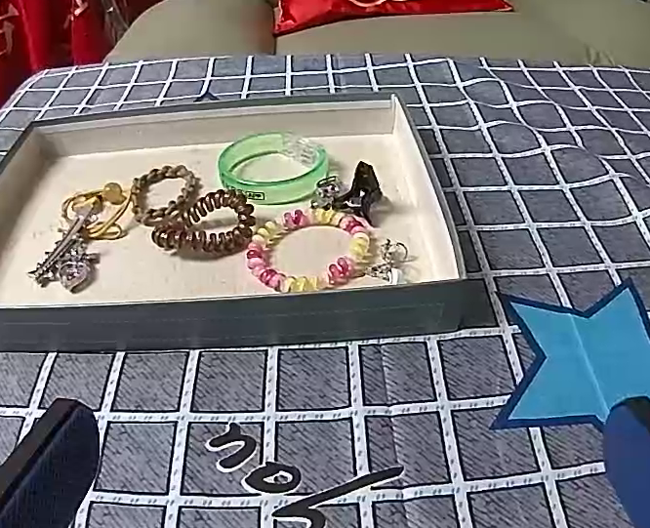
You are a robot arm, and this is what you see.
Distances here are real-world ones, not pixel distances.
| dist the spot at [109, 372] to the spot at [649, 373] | 269 mm |
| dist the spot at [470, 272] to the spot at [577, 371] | 86 mm |
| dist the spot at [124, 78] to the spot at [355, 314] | 411 mm |
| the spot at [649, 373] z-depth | 268 mm |
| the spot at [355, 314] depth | 282 mm |
